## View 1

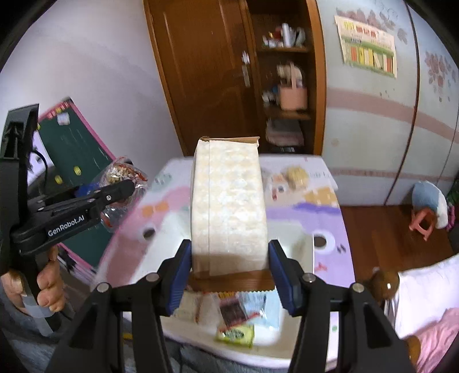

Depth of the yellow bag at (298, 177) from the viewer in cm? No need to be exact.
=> 51 cm
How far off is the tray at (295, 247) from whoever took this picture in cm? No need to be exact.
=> 35 cm
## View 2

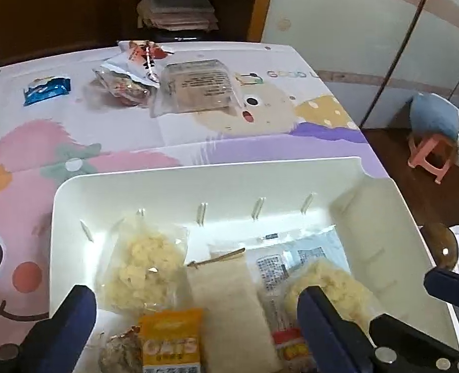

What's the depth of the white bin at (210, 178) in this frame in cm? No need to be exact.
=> 27 cm
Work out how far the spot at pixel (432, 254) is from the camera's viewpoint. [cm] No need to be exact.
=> 50 cm
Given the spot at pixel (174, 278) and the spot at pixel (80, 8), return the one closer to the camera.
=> The spot at pixel (174, 278)
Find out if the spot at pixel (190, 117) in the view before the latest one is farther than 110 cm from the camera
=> Yes
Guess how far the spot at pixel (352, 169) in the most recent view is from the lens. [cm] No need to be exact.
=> 32 cm
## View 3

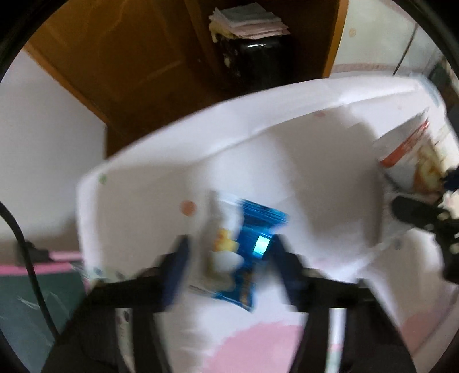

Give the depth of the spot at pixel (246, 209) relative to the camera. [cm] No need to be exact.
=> 13 cm
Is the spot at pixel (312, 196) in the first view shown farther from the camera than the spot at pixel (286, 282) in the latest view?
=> Yes
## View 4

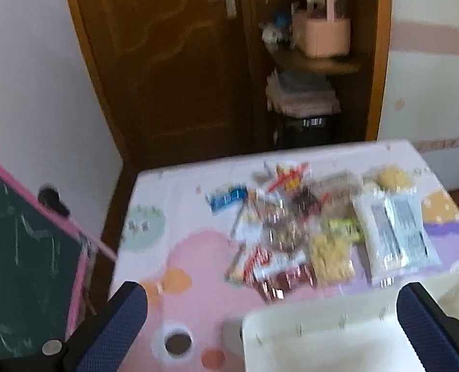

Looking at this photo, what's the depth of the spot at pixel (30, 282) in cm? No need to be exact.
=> 52 cm
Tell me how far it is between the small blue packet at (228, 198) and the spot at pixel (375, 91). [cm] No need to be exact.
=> 71 cm
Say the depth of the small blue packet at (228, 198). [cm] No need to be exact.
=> 58 cm
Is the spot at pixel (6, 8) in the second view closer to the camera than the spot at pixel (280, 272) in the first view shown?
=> No
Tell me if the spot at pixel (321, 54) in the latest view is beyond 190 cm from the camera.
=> No
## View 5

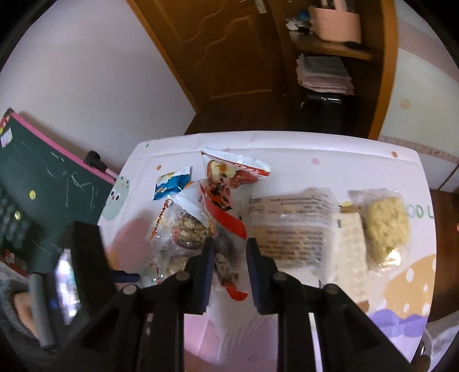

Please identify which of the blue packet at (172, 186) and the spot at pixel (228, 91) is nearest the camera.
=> The blue packet at (172, 186)
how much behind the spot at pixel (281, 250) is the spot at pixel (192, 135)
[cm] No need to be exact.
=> 20 cm
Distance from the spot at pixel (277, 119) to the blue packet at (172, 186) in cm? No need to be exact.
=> 118 cm
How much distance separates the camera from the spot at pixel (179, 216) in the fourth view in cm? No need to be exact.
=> 58 cm
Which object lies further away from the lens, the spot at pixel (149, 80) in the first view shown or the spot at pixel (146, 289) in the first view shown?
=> The spot at pixel (149, 80) in the first view shown
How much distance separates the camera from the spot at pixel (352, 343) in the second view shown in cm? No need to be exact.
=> 8 cm
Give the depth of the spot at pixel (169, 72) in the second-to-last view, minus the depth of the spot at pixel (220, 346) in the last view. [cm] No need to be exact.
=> 134 cm
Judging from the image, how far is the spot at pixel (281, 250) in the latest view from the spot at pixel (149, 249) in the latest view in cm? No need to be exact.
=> 21 cm
